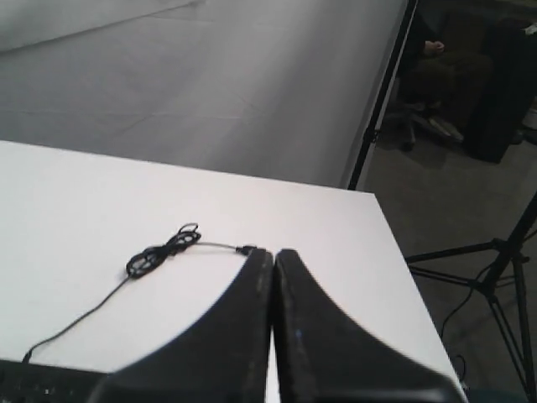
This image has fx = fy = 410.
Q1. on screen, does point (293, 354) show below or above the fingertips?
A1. Below.

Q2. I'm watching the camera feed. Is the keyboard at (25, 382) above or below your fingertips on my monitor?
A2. Below.

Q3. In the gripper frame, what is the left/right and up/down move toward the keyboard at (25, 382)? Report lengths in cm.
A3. 17.8 cm left, 16.9 cm down.

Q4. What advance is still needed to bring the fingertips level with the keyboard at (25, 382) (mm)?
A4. Around 137 mm.

